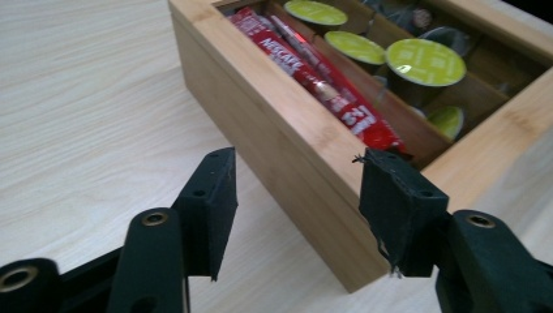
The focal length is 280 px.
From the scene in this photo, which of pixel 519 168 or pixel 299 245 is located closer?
pixel 299 245

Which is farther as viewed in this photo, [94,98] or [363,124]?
[94,98]

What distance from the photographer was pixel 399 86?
0.656 feet

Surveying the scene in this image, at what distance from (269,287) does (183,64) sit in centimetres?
19.7

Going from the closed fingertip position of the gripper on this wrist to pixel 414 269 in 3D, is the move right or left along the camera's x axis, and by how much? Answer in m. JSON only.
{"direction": "right", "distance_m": 0.027}

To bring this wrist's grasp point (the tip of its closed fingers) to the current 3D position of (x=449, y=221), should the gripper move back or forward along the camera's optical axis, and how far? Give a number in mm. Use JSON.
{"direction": "back", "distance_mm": 43}

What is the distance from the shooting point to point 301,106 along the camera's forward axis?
0.15 metres

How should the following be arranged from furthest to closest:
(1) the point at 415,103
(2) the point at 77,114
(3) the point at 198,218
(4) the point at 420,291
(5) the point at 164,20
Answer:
(5) the point at 164,20 > (2) the point at 77,114 > (1) the point at 415,103 > (4) the point at 420,291 > (3) the point at 198,218

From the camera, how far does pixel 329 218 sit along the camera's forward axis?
15.7 cm

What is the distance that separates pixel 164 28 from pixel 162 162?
7.56 inches

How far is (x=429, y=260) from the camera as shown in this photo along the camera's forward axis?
0.07 meters

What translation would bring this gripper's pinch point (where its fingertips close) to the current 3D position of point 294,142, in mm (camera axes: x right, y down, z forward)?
(0, -15, 38)

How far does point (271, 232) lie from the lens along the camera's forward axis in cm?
20.1

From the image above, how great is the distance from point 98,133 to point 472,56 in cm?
33.6

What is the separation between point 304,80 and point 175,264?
14.5cm

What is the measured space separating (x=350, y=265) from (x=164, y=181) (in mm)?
145

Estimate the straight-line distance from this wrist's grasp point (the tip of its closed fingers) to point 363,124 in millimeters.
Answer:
68

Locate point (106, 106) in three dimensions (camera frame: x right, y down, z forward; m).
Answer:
(-0.154, -0.046, 0.255)

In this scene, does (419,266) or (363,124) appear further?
(363,124)

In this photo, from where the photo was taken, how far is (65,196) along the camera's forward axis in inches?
7.99

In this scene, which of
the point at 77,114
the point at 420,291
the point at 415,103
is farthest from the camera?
the point at 77,114

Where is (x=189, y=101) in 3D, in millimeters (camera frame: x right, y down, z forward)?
(-82, -52, 267)

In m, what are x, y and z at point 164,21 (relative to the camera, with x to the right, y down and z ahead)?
(-0.134, -0.163, 0.339)

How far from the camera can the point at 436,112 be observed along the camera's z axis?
0.22 meters

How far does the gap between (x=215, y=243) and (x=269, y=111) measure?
0.314 feet

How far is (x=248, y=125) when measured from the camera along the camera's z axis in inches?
7.57

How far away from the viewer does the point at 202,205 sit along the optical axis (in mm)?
70
